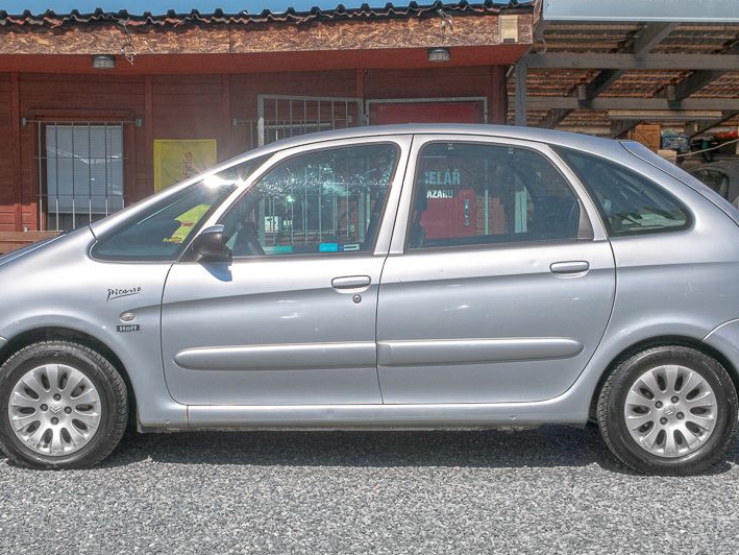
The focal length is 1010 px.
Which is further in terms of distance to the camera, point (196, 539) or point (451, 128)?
point (451, 128)

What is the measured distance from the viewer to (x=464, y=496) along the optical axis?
4572 millimetres

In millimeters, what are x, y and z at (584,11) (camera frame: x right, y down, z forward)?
(1851, -2289, 8722)

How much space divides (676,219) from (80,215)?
7.21m

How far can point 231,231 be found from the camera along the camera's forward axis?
4882 mm

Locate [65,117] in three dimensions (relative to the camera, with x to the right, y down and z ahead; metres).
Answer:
(-3.16, -1.66, 10.37)

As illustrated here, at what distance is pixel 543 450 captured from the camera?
5451 mm

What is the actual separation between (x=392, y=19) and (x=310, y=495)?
5289 millimetres

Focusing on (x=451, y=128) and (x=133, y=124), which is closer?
(x=451, y=128)

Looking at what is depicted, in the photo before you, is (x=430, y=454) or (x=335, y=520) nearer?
(x=335, y=520)

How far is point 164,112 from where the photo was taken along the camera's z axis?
34.4 feet

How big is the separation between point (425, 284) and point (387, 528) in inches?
45.9

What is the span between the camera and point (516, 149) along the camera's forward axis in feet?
16.4

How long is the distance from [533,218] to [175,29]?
5.05 meters

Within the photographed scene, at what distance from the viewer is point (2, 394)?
4.78 metres

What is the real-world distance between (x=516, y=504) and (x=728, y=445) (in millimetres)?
1576

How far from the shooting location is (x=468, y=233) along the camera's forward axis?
484cm

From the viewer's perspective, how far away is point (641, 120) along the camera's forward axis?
1562 centimetres

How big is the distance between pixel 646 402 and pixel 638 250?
0.71 metres

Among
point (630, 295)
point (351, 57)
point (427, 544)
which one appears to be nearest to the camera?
point (427, 544)

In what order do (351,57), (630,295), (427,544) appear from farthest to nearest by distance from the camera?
(351,57) > (630,295) > (427,544)

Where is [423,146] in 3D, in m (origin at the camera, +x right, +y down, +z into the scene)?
(0.27, -0.65, 4.99)

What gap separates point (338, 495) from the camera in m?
4.59
